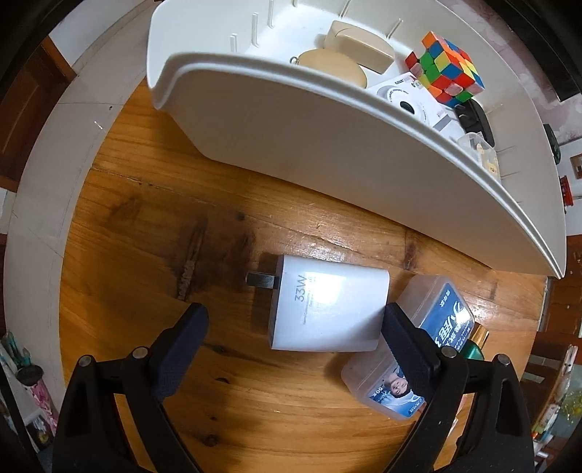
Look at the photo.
<question>Depth-wise, pixel x=309, y=321 or pixel x=401, y=67: which comes first? Reply in plain English.</question>
<answer>Pixel x=309, y=321, I think.</answer>
<question>How far away from the viewer does pixel x=135, y=183 sit? (Unit: centimetres) Reply in plain English.</question>
<answer>Somewhere near 10.7 cm.</answer>
<question>Can you tell how far pixel x=193, y=322 is from the camera? (Unit: centimetres) Reply in plain English.</question>
<answer>It's roughly 8.9 cm from the lens.</answer>
<question>how far between pixel x=104, y=178 and pixel x=437, y=341
(Unit: centimetres) Reply in plain English.</question>
<answer>About 22.7 cm.</answer>
<question>How far from the camera would you say pixel x=104, y=178 is? (Unit: centimetres) Reply in plain English.</question>
<answer>It's 10.2 cm away.</answer>
<question>How far are pixel x=135, y=183 and pixel x=309, y=321 from each other? (Unit: centimetres) Reply in plain English.</question>
<answer>Straight line: 12.4 cm.</answer>
